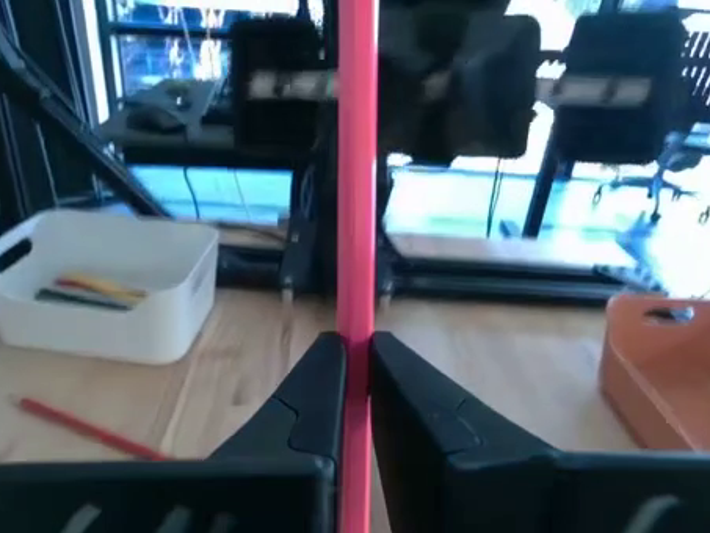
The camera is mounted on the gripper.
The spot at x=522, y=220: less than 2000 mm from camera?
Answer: no
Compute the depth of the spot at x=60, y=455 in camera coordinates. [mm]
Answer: about 340 mm
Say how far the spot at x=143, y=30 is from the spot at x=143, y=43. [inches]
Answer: about 3.0 in
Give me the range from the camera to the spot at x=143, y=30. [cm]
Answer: about 313.2 cm
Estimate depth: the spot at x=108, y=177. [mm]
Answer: about 488 mm
